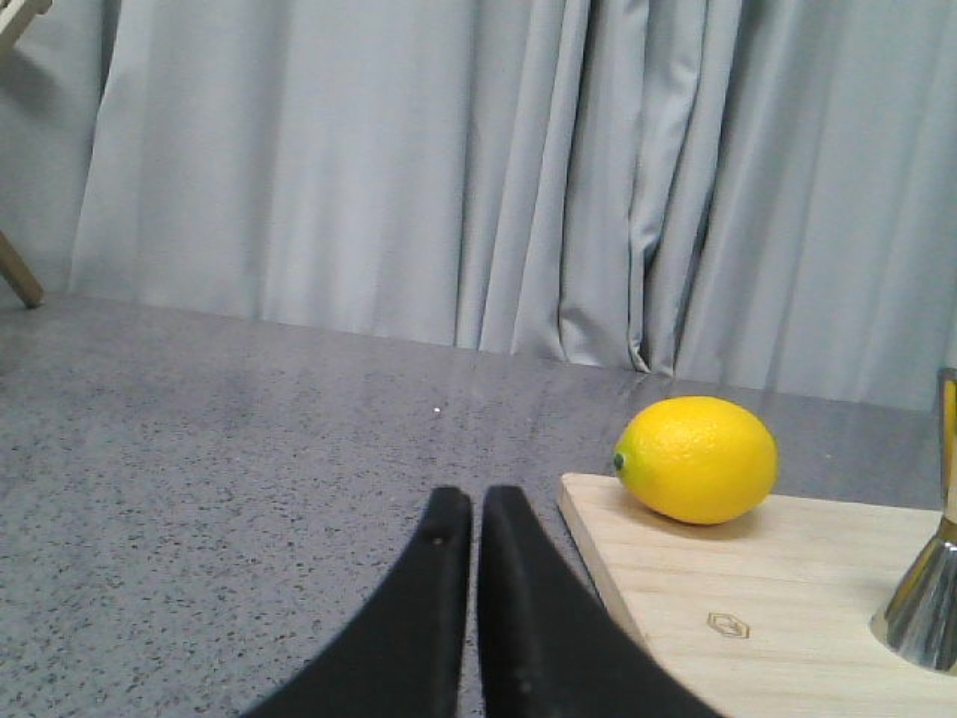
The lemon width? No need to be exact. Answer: Roughly 8 cm.
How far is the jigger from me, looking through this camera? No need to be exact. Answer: Roughly 30 cm.
